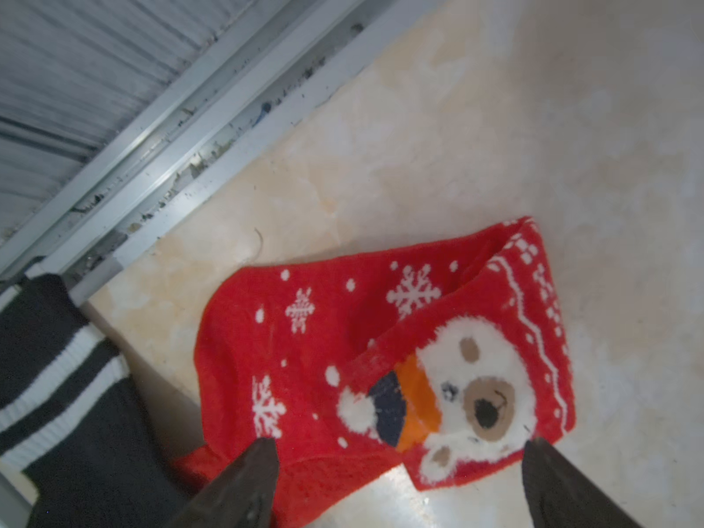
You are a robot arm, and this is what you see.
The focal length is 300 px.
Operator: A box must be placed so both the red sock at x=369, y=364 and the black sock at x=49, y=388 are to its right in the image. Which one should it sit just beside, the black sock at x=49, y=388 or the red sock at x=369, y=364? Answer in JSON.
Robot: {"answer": "the black sock"}
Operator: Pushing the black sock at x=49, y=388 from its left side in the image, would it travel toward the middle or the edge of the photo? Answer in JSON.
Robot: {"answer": "the middle"}
